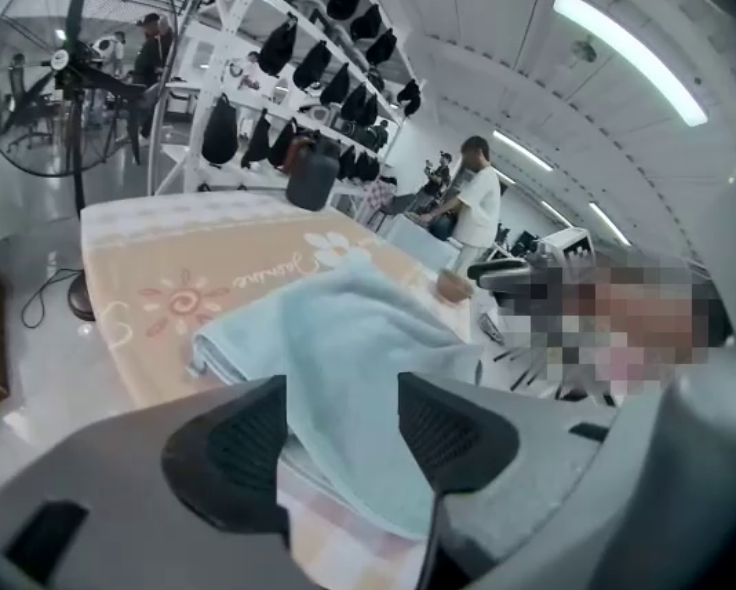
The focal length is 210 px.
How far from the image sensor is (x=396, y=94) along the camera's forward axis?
155.5 centimetres

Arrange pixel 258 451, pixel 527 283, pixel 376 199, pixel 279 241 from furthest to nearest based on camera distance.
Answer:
pixel 376 199 > pixel 279 241 > pixel 527 283 > pixel 258 451

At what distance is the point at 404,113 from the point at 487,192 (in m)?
1.27

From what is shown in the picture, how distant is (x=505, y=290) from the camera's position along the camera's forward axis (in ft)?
0.97

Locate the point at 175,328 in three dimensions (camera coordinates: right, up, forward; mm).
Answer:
(-204, -42, 170)

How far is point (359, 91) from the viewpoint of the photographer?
0.98 meters

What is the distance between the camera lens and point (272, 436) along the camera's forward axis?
7.3 centimetres

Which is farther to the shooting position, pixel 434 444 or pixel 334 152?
pixel 334 152

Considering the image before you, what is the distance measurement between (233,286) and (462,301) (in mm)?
591

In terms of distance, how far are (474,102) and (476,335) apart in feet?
13.82

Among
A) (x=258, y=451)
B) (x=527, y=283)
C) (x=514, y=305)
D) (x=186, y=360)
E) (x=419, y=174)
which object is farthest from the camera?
(x=419, y=174)

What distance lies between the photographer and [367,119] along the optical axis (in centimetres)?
122.4

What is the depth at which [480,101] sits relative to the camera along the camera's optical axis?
268.1 cm

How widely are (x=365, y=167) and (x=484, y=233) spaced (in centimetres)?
122.0

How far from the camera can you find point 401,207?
2.85 m

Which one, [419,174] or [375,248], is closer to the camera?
[375,248]

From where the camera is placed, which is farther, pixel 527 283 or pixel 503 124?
pixel 503 124

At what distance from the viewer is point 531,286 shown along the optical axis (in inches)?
11.03

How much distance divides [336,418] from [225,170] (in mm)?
1040

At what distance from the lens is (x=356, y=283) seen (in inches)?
12.63

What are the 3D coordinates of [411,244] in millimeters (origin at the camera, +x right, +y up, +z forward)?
(397, 450, 1835)

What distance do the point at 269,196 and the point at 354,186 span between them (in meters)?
1.61

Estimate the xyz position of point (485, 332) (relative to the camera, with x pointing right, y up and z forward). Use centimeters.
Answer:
(147.4, -49.0, 246.7)
